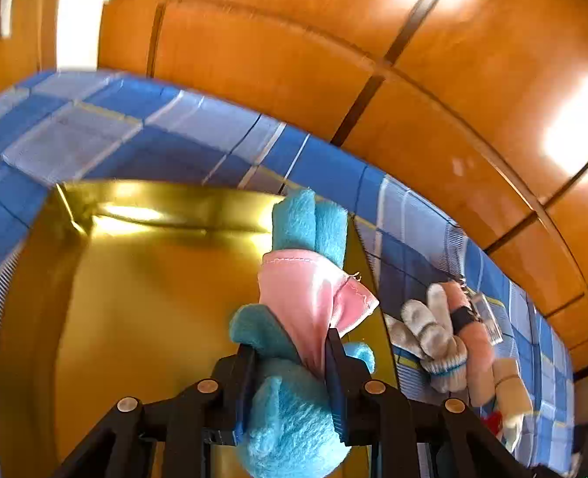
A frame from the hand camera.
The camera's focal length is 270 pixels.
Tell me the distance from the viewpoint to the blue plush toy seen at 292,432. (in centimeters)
Somewhere near 7.4cm.

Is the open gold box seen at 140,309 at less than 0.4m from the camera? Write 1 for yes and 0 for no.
1

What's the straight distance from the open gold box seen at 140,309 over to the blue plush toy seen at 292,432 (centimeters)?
Estimated: 16.2cm.

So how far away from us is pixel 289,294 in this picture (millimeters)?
I'd estimate 111mm.

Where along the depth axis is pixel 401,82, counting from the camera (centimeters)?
Estimated at 31.4cm.

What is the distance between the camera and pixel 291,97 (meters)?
Approximately 0.379m.

